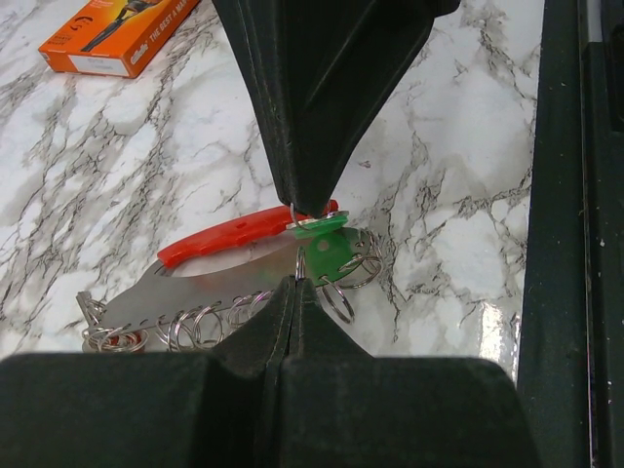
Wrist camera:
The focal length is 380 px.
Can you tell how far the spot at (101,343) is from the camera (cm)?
Approx. 18.9 centimeters.

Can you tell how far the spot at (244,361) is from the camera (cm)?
Approx. 7.2 centimeters.

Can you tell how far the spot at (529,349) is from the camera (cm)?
Approx. 19.3 centimeters.

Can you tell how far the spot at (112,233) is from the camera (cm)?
Approx. 26.1 centimeters.

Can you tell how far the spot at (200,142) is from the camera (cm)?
Approx. 30.1 centimeters.

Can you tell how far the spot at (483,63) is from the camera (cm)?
Approx. 31.8 centimeters.

